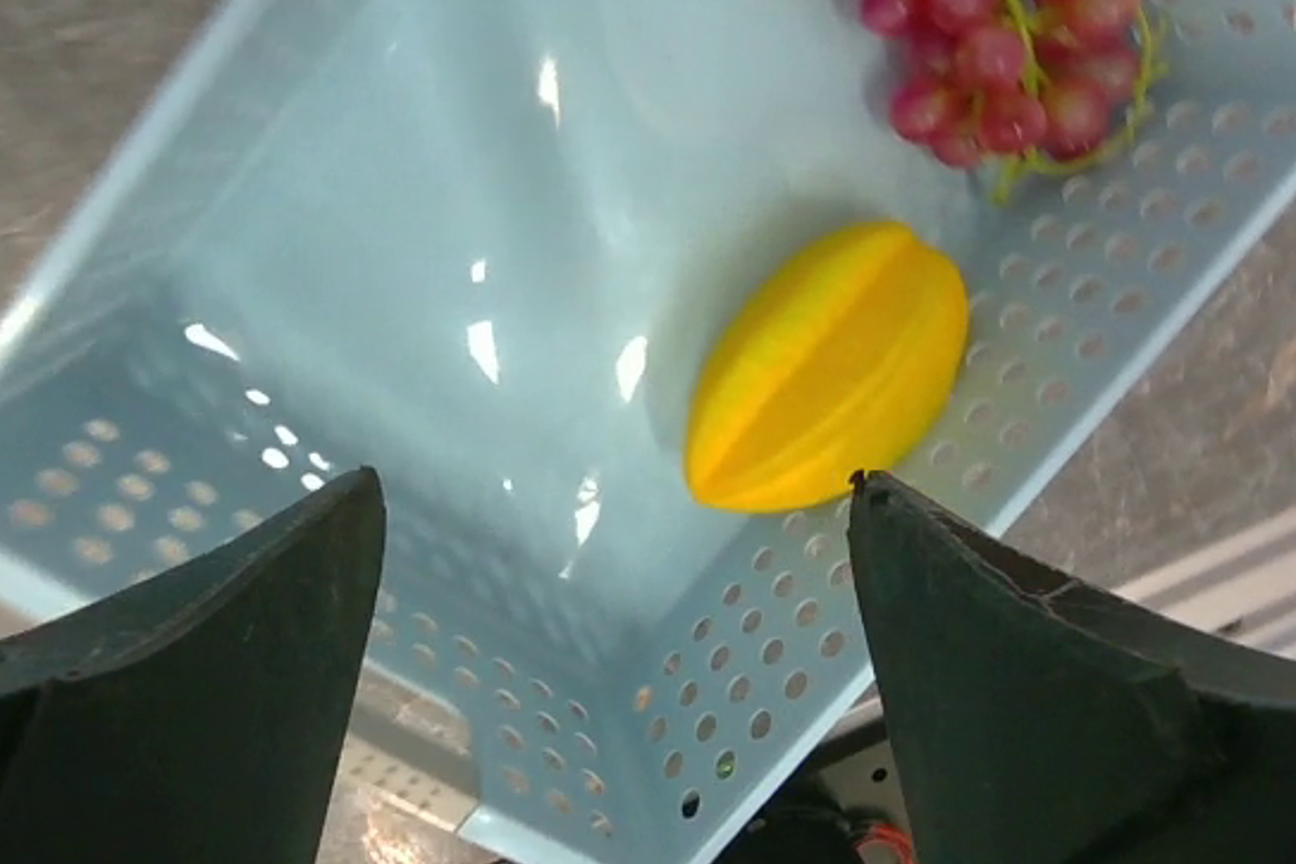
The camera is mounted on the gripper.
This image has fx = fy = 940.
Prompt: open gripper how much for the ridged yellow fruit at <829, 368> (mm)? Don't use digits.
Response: Sixty-three millimetres

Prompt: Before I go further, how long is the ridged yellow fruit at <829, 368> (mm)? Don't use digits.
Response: Ninety-four millimetres

